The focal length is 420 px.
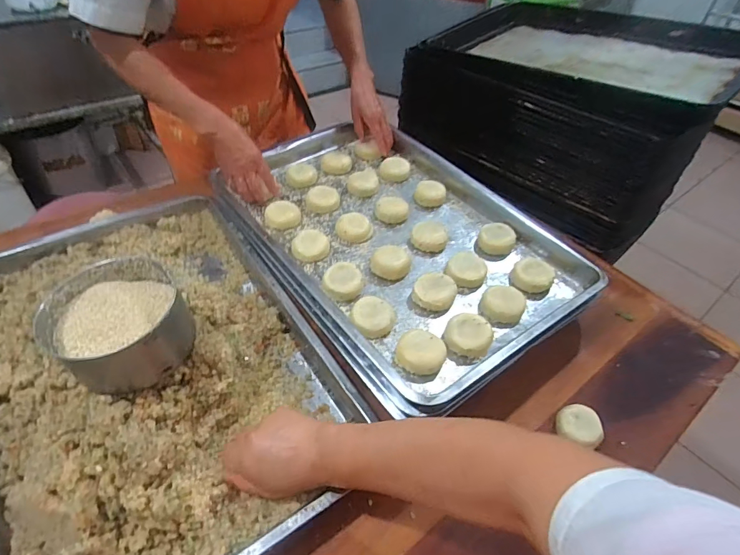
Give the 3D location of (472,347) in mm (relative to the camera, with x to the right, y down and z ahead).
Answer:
(131, 89, 542)

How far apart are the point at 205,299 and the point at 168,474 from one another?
22.7 centimetres

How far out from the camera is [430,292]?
0.611 m

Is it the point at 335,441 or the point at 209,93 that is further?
the point at 209,93

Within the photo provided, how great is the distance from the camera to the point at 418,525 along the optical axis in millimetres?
461

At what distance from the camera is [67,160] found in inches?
70.00

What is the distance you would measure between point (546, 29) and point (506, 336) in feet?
3.201

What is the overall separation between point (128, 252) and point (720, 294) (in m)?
2.075

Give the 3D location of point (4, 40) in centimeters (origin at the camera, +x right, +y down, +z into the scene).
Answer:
(-108.7, -70.5, 125.9)

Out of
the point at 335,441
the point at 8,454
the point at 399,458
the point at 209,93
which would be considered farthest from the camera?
the point at 209,93

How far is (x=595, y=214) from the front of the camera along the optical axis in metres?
0.831

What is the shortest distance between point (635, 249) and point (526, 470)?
196.2cm

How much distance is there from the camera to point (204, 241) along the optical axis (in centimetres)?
75.5

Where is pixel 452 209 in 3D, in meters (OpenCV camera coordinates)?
(0.153, -0.126, 0.788)

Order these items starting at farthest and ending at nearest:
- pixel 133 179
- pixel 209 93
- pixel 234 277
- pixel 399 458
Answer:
pixel 133 179
pixel 209 93
pixel 234 277
pixel 399 458

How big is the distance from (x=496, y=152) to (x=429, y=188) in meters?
0.269

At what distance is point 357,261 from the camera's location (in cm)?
67.4

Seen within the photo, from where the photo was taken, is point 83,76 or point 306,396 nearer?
point 306,396

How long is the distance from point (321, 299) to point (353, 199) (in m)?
0.295

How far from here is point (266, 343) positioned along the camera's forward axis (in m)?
0.609

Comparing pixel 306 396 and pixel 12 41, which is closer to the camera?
pixel 306 396

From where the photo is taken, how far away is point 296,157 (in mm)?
864

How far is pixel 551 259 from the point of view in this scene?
69.4 cm
